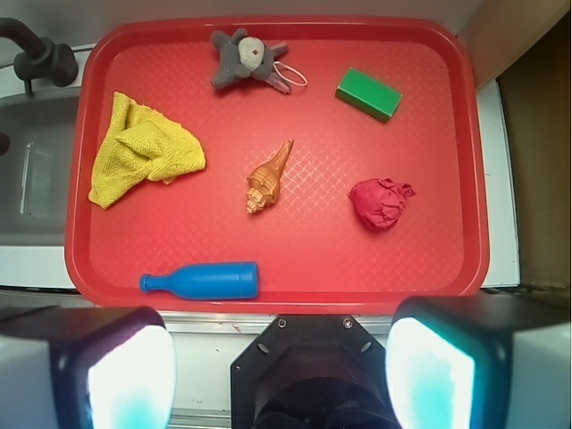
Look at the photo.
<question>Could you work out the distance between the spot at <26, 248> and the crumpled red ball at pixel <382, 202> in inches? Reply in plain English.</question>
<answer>Straight-line distance, the spot at <26, 248> to the crumpled red ball at pixel <382, 202>: 15.7 inches.</answer>
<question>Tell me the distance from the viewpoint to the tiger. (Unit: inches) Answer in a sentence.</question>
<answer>I can't see the tiger here.</answer>
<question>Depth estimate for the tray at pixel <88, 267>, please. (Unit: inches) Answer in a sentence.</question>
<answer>The camera sees the tray at pixel <88, 267> at a depth of 12.0 inches.</answer>
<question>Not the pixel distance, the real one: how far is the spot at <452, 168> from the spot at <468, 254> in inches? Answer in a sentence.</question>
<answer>From the spot at <452, 168> to the spot at <468, 254> it is 3.6 inches.</answer>
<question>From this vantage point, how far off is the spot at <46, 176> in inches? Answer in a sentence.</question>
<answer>The distance between the lens and the spot at <46, 176> is 13.1 inches.</answer>
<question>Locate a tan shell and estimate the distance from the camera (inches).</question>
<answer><267, 177>, 11.6 inches</answer>
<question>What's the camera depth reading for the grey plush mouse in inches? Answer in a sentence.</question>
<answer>Looking through the camera, the grey plush mouse is about 11.7 inches away.</answer>
